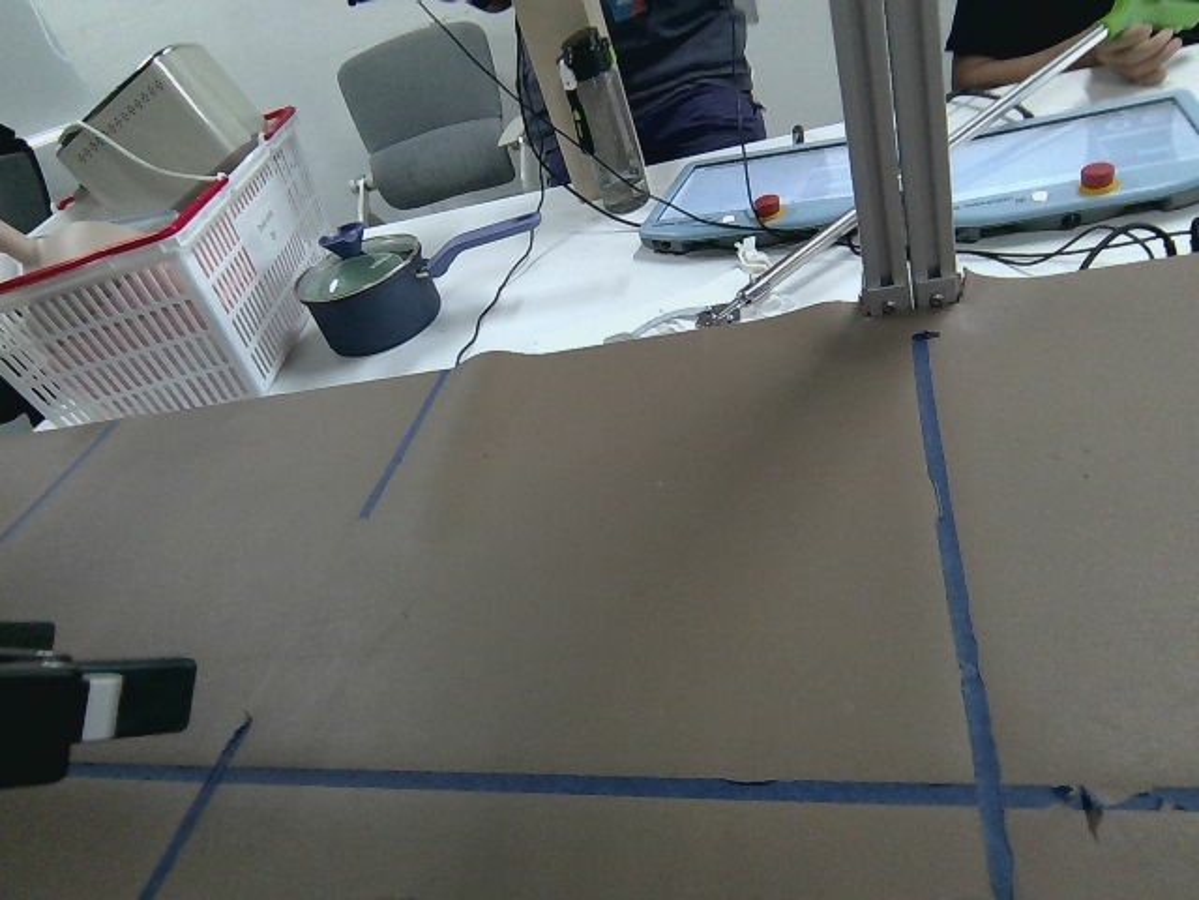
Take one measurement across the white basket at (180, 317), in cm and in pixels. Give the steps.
True size ≈ 47.0 cm
Edges: (30, 402), (324, 217)
Size in pixels = √((324 − 30)² + (402 − 217)²) = 347 px
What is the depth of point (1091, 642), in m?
0.388
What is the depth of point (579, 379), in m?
0.698
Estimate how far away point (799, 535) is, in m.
0.493
